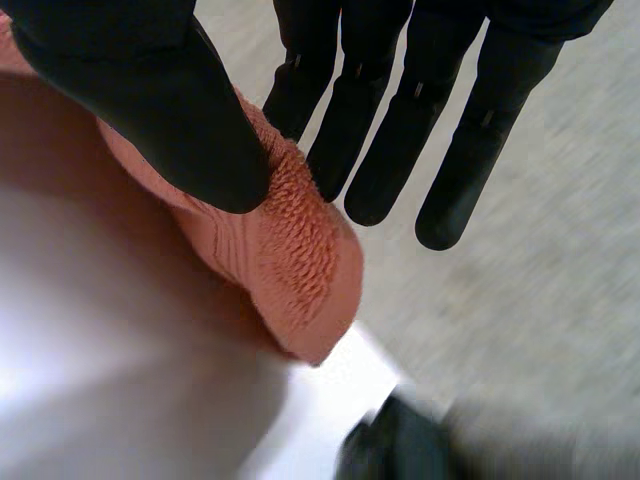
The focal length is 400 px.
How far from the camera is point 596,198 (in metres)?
0.48

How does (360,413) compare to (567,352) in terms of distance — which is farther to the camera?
(567,352)

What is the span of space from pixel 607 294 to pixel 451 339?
192 millimetres

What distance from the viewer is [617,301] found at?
0.47 metres

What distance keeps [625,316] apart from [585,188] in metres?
0.16

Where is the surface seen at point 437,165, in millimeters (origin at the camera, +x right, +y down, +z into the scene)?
(166, -98, 539)

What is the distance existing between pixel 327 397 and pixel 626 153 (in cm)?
45.3

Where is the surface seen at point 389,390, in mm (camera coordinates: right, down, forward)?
(84, 176, 450)

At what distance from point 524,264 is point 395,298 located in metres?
0.17

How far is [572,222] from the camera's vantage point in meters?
0.48

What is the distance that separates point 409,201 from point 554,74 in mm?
239

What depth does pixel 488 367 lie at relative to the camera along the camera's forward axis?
1.685 feet

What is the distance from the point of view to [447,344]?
1.742ft

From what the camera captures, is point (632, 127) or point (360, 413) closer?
point (360, 413)

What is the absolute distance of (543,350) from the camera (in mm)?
493

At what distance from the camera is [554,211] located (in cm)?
49.2

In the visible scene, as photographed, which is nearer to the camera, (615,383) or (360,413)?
(360,413)

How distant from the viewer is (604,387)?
0.47 metres

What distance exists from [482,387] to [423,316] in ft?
0.38

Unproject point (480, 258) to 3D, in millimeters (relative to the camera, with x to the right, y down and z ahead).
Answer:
(216, 29, 519)

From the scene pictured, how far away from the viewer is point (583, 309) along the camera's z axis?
480mm
